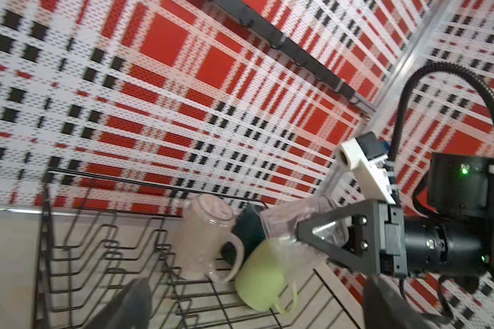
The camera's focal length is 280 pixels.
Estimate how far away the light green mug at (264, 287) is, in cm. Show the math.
Actual size ≈ 11.1 cm
Edge pixels: (249, 256), (277, 311)
Size in pixels = √((277 − 249)² + (311 − 256)²) = 62 px
Depth = focal length × actual size ÷ size in pixels = 280 × 11.1 ÷ 62 = 50.1 cm
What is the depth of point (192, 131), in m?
0.628
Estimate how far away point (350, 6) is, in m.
0.677
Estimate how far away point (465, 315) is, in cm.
66.0
